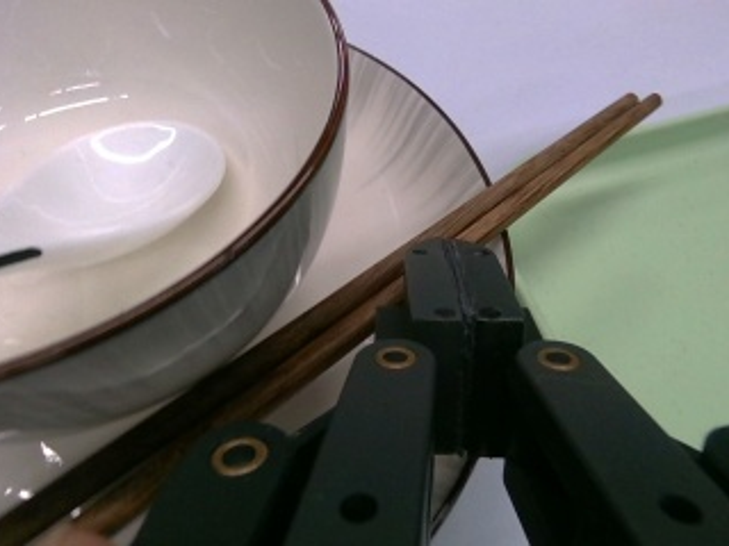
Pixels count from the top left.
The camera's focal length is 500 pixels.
[request] Looking at this photo, what's the depth of the plate at pixel (x=415, y=171)?
A: 5.7 inches
B: 59.5 inches
C: 12.5 inches
D: 27.2 inches
[reply] A
[request] Looking at this photo, what's the depth of point (x=62, y=55)?
A: 32.1 inches
B: 9.5 inches
C: 17.4 inches
D: 5.2 inches
[reply] D
[request] camera to the chopsticks at pixel (x=529, y=180) distance pls
A: 2.0 inches
B: 4.9 inches
C: 3.1 inches
[reply] B
[request] Which object, point (x=513, y=53) or point (x=481, y=208), has more distance to the camera?
A: point (x=513, y=53)
B: point (x=481, y=208)
[reply] A
[request] is point (x=208, y=48) closer than 4 inches to the camera
A: No
B: Yes
[reply] A
[request] Can you tell how much farther the camera is from point (x=648, y=194) than from point (x=140, y=458)?
A: 3.1 inches
B: 1.9 inches
C: 5.2 inches
[reply] A
[request] Point (x=641, y=85) is how far from the camera?
A: 3.5 inches
B: 7.7 inches
C: 16.8 inches
D: 1.6 inches
[reply] B
